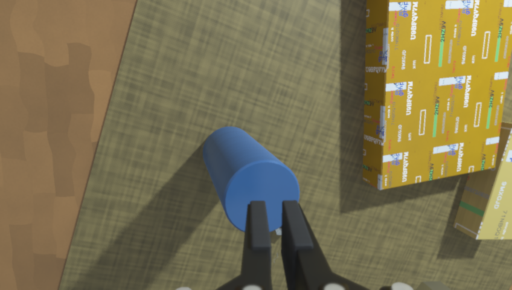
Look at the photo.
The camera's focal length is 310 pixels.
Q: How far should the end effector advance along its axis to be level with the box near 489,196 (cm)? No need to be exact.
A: 14 centimetres
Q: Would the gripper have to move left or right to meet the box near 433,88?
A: right
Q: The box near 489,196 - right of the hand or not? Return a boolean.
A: true
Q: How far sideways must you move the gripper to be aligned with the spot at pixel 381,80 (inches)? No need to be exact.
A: 3 inches right
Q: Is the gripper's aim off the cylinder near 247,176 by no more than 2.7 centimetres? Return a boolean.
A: true
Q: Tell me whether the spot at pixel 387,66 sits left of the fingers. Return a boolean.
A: false
